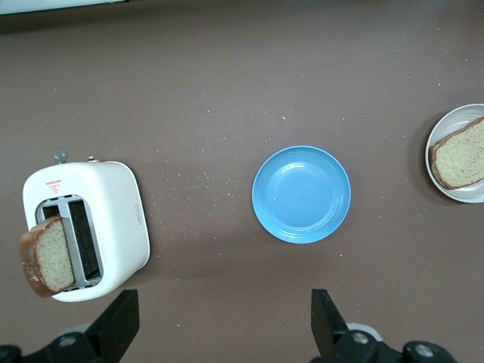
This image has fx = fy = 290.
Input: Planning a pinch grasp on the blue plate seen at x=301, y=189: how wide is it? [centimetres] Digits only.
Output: 19.7
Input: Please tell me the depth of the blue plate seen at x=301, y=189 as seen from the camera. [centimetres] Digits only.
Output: 60.2
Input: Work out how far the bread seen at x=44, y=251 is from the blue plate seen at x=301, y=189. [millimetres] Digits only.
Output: 451
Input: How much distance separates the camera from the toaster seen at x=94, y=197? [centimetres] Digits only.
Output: 45.3
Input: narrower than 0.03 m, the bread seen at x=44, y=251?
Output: Nope.
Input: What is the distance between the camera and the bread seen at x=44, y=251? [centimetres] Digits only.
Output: 40.9
